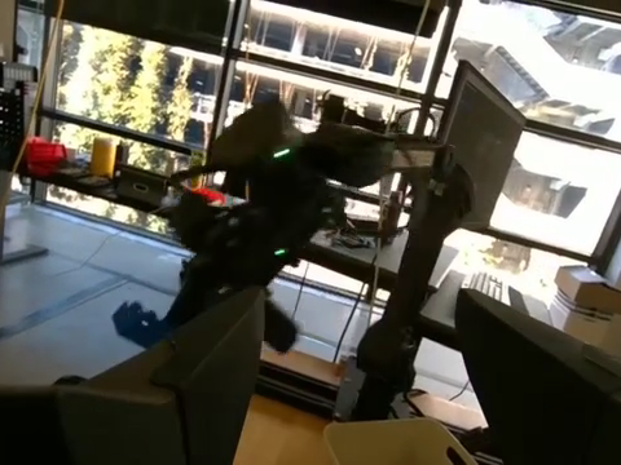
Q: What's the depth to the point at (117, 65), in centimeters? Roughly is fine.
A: Somewhere near 344 cm.
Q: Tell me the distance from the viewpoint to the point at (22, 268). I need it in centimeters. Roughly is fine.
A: Maybe 271 cm.
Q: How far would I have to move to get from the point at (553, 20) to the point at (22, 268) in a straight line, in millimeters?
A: Close to 4048 mm.
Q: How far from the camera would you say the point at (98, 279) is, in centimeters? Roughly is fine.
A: The camera is 281 cm from the point at (98, 279).
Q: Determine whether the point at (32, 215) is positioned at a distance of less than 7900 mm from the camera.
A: yes
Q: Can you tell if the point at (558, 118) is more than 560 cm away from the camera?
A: no
